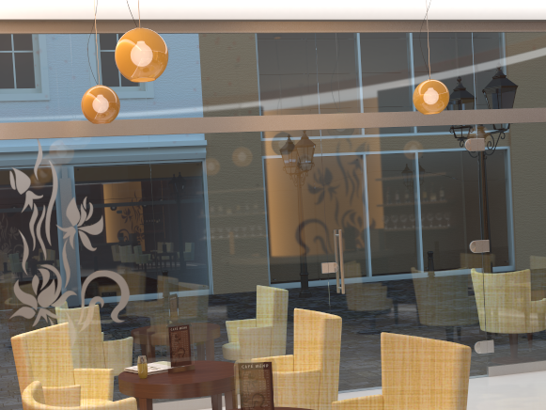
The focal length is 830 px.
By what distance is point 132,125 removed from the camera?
289 inches

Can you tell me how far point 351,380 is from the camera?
796cm

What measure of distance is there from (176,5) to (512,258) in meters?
4.13

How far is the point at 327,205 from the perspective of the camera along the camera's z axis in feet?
26.0

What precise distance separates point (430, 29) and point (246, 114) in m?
2.05

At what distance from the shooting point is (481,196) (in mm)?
8475

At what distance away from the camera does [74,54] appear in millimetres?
7216

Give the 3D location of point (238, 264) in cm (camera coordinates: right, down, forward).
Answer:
(-32, 55, 763)

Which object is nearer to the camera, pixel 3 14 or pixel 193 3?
pixel 3 14

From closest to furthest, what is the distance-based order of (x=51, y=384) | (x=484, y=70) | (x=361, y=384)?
1. (x=51, y=384)
2. (x=361, y=384)
3. (x=484, y=70)

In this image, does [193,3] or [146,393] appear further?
[193,3]

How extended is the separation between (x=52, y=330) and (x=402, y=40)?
174 inches

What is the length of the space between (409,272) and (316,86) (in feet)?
6.53

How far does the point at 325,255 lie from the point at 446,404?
3.56 m

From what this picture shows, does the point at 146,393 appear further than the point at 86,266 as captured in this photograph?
No

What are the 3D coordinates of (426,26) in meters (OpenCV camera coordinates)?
(1.46, -1.71, 8.32)

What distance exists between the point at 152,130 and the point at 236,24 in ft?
4.10

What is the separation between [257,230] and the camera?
770 cm

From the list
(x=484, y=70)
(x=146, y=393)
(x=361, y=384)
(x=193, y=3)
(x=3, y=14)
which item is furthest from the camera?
(x=484, y=70)

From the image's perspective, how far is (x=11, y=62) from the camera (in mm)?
7034

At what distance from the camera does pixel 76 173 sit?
718 cm

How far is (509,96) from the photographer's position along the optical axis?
8.61 m

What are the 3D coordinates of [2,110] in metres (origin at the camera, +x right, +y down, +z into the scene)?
(-2.31, -0.81, 6.99)
